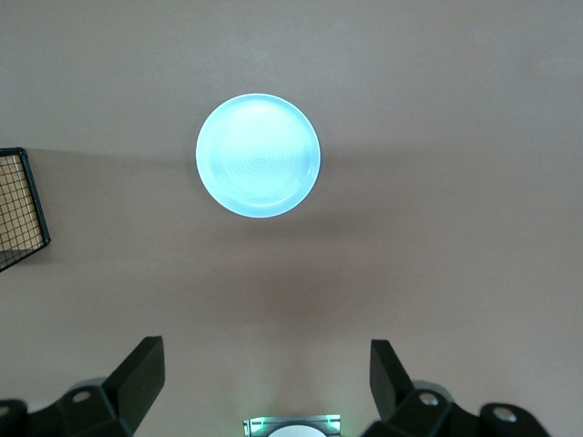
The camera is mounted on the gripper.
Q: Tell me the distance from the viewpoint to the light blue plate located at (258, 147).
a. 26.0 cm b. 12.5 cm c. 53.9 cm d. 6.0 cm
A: c
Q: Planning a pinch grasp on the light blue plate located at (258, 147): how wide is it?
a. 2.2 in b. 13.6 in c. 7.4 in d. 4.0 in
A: c
